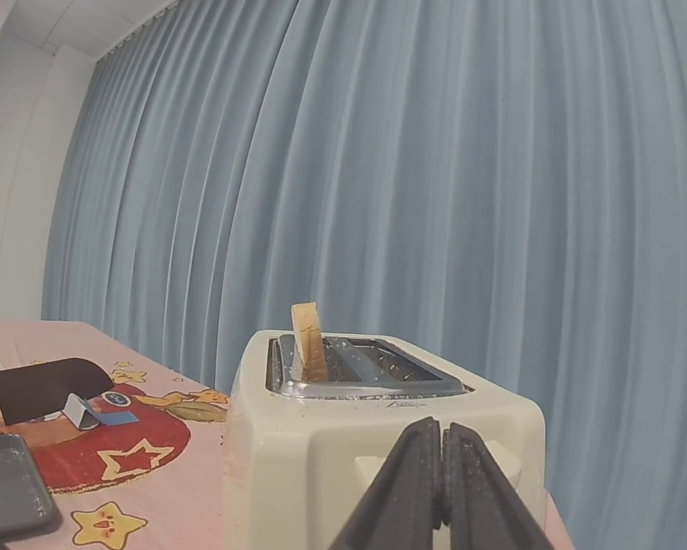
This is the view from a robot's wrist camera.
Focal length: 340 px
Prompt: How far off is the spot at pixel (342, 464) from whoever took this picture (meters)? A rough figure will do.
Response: 0.10 meters

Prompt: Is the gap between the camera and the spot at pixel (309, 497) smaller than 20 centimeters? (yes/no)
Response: yes

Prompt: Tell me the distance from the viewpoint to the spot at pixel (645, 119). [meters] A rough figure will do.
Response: 0.62 meters

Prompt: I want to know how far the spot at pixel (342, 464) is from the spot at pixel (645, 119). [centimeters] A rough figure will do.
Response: 105 centimeters

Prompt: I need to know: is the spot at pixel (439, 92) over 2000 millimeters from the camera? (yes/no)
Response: no

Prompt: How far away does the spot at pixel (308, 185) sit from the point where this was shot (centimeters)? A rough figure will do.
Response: 121 centimeters

